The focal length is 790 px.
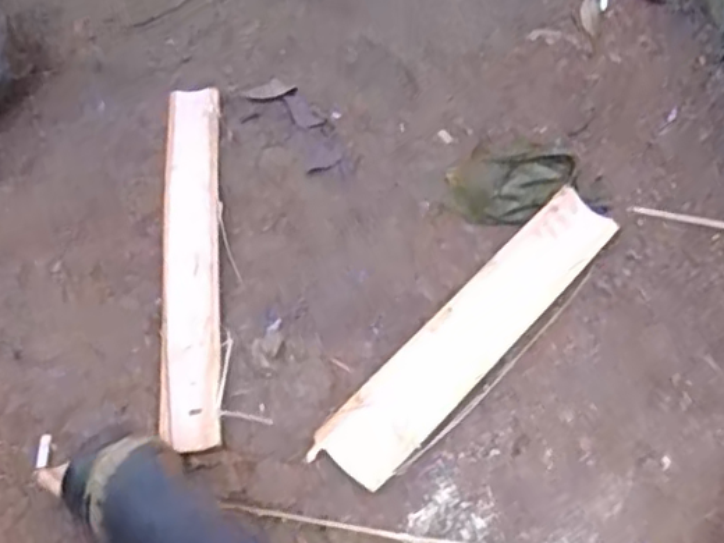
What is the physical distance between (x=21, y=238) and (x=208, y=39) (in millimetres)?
308

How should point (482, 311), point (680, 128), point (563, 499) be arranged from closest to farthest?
point (563, 499)
point (482, 311)
point (680, 128)

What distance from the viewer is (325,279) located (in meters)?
0.747

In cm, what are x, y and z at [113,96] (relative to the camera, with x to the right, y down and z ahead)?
(-27.4, -19.3, 86.5)

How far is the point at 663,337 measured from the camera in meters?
0.706

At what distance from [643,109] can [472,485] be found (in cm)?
43.5

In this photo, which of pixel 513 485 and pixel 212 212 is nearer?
pixel 513 485

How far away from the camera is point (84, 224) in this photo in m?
0.789

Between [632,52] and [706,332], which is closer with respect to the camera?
[706,332]

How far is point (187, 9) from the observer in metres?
0.921

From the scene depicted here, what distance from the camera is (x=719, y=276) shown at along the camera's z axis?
0.730 metres

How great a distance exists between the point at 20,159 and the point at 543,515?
62.8 cm

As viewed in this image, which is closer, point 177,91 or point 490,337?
point 490,337

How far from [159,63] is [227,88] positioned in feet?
0.293

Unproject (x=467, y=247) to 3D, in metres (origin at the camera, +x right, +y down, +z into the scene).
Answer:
(0.099, -0.023, 0.750)

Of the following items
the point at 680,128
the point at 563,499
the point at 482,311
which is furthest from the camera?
the point at 680,128

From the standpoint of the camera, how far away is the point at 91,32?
3.068 feet

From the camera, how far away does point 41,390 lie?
0.694 meters

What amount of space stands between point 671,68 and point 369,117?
32.1 centimetres

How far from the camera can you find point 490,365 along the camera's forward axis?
0.677 m

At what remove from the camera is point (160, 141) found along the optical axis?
830 millimetres

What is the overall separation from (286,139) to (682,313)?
419mm

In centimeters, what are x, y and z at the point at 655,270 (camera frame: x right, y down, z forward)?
(26.8, -0.1, 73.8)
